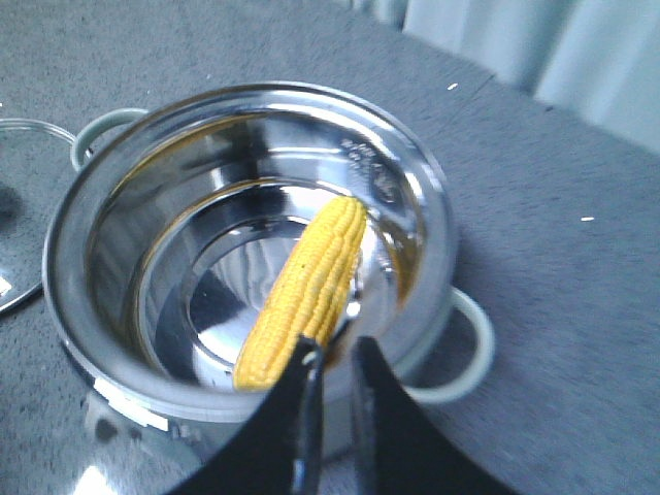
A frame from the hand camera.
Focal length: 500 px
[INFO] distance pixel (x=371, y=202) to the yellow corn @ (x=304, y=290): 92 millimetres.
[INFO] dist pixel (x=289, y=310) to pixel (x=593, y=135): 398 millimetres.
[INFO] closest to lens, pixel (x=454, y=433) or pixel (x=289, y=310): Pixel (x=289, y=310).
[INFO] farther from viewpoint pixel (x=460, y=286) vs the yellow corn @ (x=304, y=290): Pixel (x=460, y=286).
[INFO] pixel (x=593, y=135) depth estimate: 525 millimetres.
